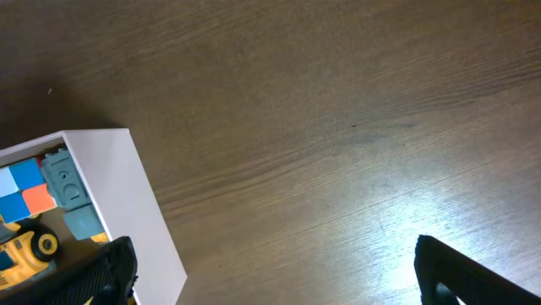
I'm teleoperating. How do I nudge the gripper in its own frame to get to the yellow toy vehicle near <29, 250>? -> 24.2 cm left / 13.3 cm down / 13.5 cm forward
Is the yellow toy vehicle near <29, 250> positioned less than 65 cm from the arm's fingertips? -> Yes
